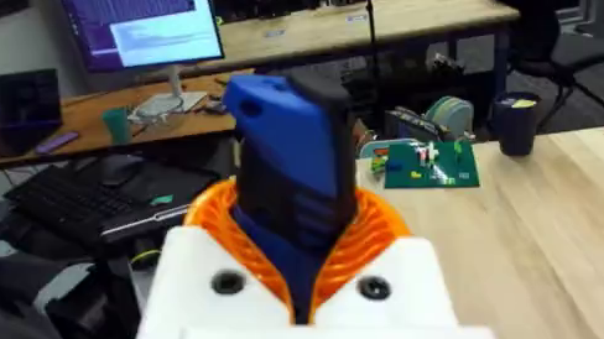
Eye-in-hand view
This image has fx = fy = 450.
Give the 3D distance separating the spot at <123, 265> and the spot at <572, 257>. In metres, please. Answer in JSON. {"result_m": 0.577}
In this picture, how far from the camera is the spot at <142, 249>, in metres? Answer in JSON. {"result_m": 0.274}
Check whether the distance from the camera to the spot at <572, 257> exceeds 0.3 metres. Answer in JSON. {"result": true}
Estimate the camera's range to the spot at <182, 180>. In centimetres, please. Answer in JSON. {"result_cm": 95.0}
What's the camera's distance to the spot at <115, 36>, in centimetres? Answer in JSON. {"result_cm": 162.0}
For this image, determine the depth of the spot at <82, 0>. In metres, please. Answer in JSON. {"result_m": 1.593}
